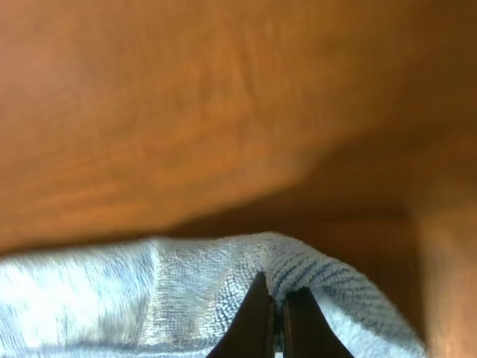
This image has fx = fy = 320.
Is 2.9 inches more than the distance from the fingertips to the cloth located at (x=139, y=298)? No
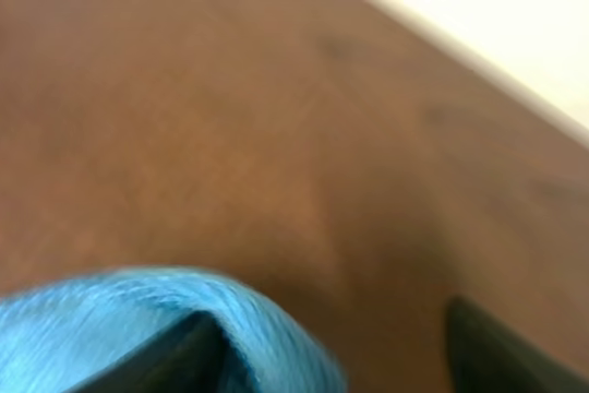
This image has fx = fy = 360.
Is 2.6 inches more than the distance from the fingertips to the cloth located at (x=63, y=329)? No
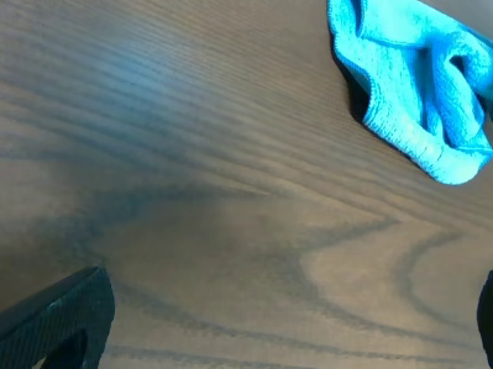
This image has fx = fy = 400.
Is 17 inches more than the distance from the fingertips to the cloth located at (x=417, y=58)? Yes
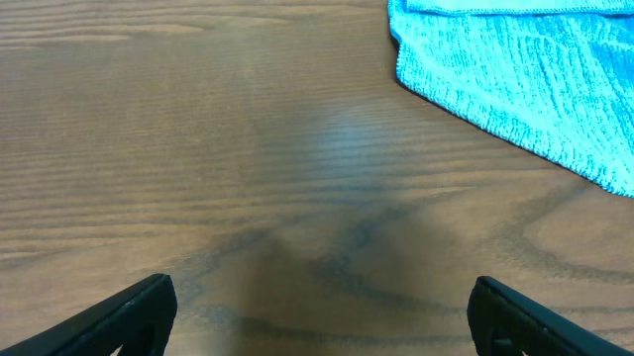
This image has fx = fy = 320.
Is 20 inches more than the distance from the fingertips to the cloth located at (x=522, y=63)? Yes
